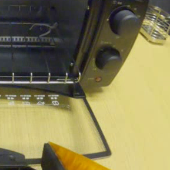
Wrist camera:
Compute the norm of the vector from the spot at (x=51, y=104) to the spot at (x=23, y=120).
(A) 10.8 centimeters
(B) 5.4 centimeters
(C) 7.7 centimeters
(D) 3.9 centimeters
B
Compute the norm of the vector from the spot at (x=109, y=38) to the spot at (x=75, y=96).
(A) 6.4 centimeters
(B) 10.9 centimeters
B
Compute the norm of the vector from the spot at (x=72, y=119) to the spot at (x=82, y=96).
(A) 4.2 centimeters
(B) 8.8 centimeters
(C) 1.0 centimeters
(D) 2.0 centimeters
A
What distance is the spot at (x=23, y=120) from the camera at?
(A) 50.8 centimeters
(B) 24.8 centimeters
B
